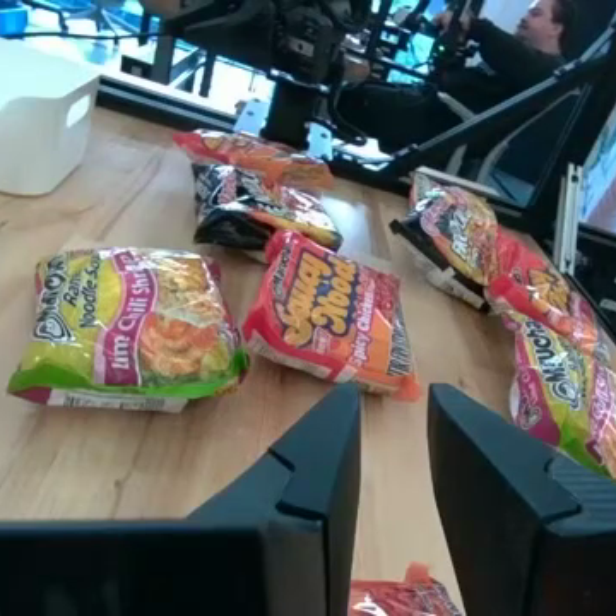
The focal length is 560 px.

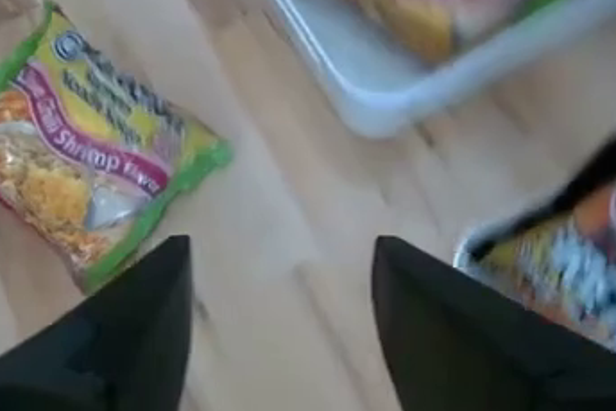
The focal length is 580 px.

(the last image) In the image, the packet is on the left.
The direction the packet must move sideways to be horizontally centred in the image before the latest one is right.
